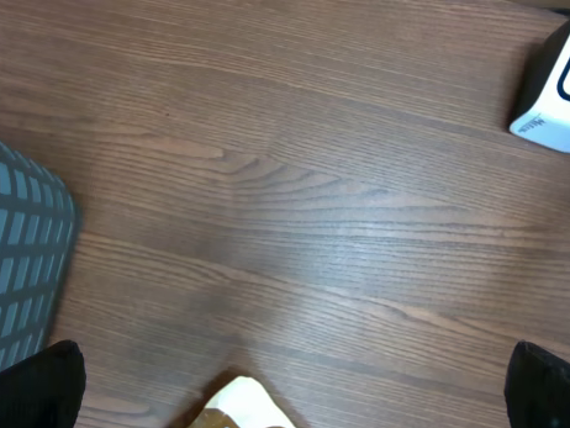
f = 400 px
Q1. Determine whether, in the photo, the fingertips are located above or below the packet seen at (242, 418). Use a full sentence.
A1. The fingertips appear above the packet seen at (242, 418) in the photo.

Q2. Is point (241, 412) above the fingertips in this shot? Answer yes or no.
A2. No.

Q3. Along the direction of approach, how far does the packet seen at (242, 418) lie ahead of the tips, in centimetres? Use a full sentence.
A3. The gripper's remaining advance to be level with the packet seen at (242, 418) is 20.1 centimetres.

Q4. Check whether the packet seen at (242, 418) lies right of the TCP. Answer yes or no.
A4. No.

